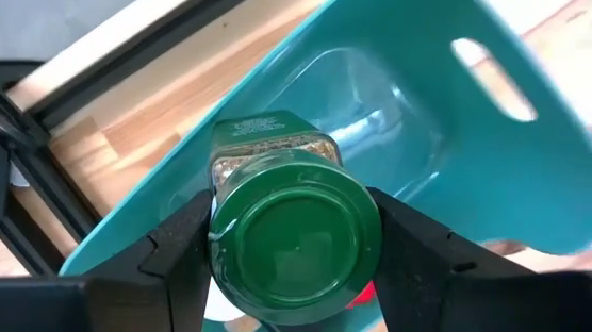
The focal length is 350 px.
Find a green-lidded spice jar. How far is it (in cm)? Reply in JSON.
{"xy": [277, 214], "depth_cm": 8.4}
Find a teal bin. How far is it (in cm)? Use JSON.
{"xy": [464, 140], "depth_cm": 25.7}
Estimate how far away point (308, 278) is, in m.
0.087
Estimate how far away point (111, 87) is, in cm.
28.3
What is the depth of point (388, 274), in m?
0.081
